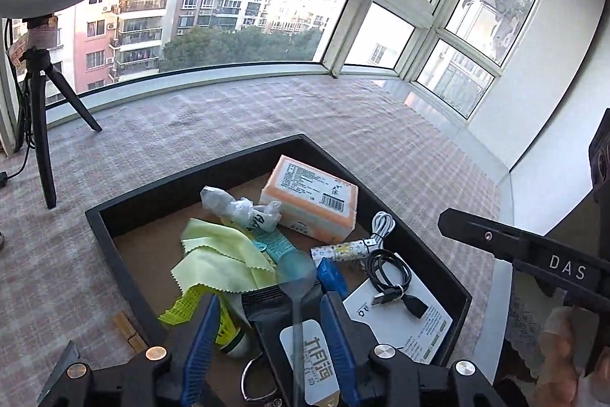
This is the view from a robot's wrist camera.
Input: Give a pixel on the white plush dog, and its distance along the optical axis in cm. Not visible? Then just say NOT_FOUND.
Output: NOT_FOUND
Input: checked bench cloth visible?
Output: Yes
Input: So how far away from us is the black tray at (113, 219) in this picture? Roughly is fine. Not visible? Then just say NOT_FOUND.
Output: 25 centimeters
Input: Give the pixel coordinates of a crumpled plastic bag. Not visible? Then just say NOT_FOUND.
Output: (240, 206)
